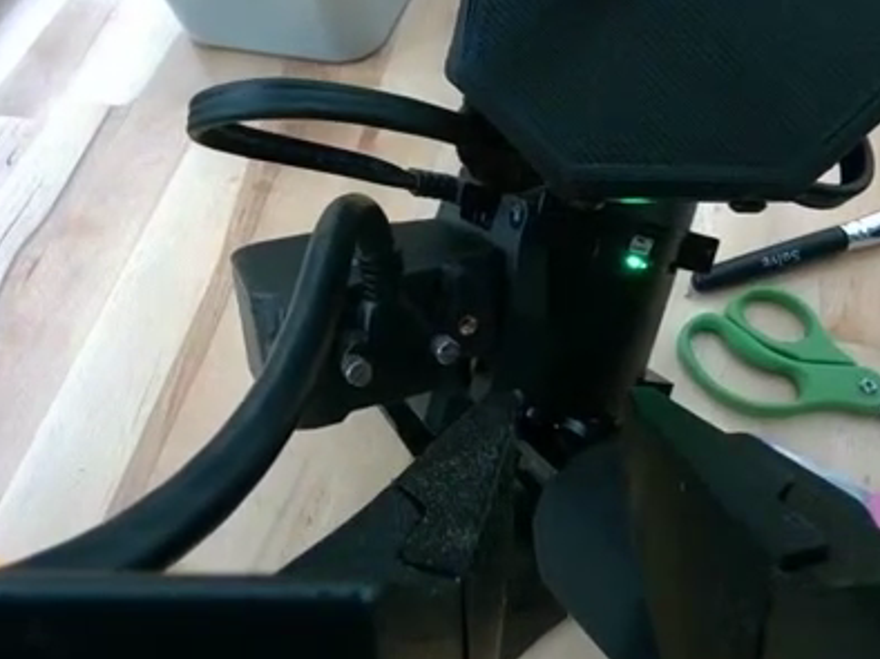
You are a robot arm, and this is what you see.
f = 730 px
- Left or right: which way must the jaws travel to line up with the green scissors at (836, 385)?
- The green scissors at (836, 385)? right.
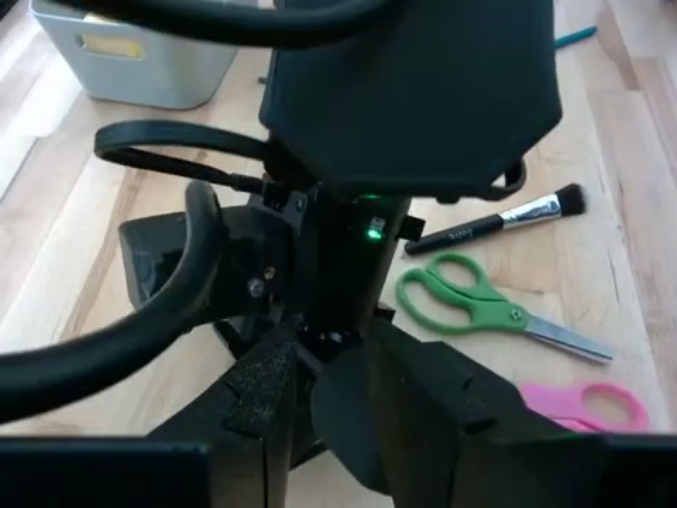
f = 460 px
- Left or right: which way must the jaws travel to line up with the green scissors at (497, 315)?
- The green scissors at (497, 315)? right.
